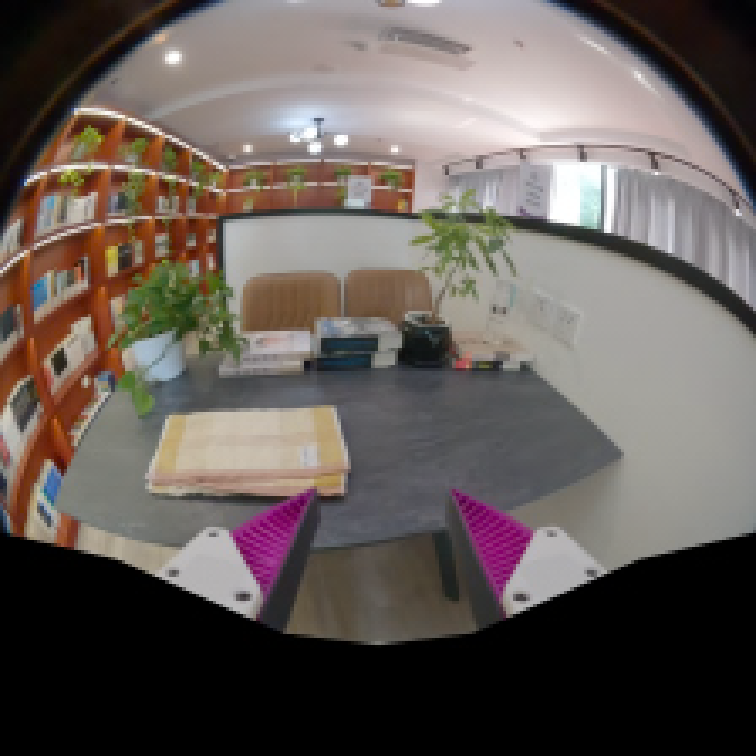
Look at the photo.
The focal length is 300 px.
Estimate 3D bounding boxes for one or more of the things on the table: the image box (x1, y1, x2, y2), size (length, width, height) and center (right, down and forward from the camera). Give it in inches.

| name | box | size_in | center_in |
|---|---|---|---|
| folded beige cloth | [145, 405, 351, 496] | [13.4, 7.4, 1.1] | [-8.7, 4.7, 17.3] |

